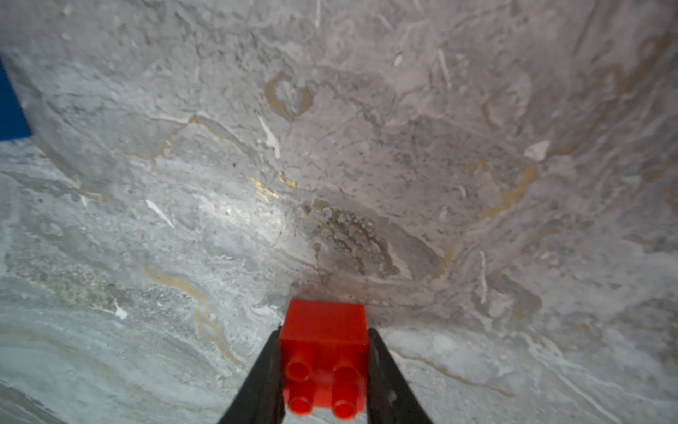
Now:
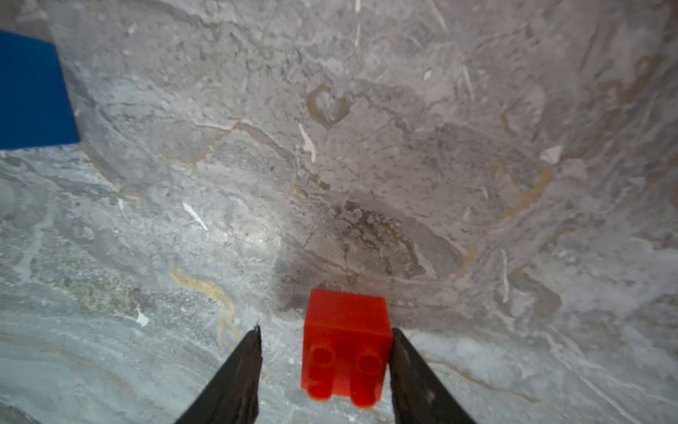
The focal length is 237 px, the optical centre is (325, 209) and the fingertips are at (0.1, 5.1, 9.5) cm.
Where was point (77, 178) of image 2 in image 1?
[36, 174]
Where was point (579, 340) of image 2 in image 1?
[559, 341]
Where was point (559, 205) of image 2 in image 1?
[544, 205]
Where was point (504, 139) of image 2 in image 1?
[484, 133]
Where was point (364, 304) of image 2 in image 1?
[340, 313]
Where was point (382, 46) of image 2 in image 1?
[346, 27]
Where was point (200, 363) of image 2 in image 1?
[182, 354]
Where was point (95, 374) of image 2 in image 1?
[84, 361]
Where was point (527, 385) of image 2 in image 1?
[503, 381]
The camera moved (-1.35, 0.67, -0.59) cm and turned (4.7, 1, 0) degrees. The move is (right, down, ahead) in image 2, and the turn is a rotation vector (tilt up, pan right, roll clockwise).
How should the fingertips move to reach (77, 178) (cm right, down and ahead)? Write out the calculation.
Same point in image 1: (36, 174)
Lens distortion: small
With the camera's turn undone = (36, 174) rotated by (-4.7, -1, 0) degrees = (28, 193)
Disparity in x = 28 - 77 = -49 px
Pixels from centre = 28 - 325 = -297 px
Depth = (focal length × move right - pixels from centre × move ahead) / disparity = (237 × (-1.35) - (-297) × (-0.59)) / (-49) = (-319.95 - 175.23) / (-49) = -495.18 / (-49) = 10.1 cm
Right of the camera = (x - centre x) × depth / focal length = (77 - 325) × 10.1 / 237 = -10.6 cm
Down from the camera = (y - centre y) × depth / focal length = (178 - 209) × 10.1 / 237 = -1.3 cm
From the fingertips = (right, down, depth) - fingertips = (-10.6, -1.3, 10.1) - (0.1, 5.1, 9.5) = (-10.7, -6.4, 0.6) cm
Between the fingers? no
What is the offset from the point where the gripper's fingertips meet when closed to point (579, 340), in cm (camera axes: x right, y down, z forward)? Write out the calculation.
Same point in image 1: (559, 341)
Lens distortion: small
With the camera's turn undone = (559, 341) rotated by (-4.7, -1, 0) degrees = (563, 365)
Disparity in y = 365 - 340 = 25 px
Pixels from centre = 365 - 209 = 156 px
Depth = (focal length × move down - pixels from centre × move ahead) / disparity = (237 × 0.67 - 156 × (-0.59)) / 25 = (158.79 - (-92.04)) / 25 = 250.83 / 25 = 10.0 cm
Right of the camera ≈ 10.8 cm
Down from the camera ≈ 5.2 cm
From the fingertips = (right, down, depth) - fingertips = (10.8, 5.2, 10.0) - (0.1, 5.1, 9.5) = (10.7, 0.1, 0.5) cm
Between the fingers? no
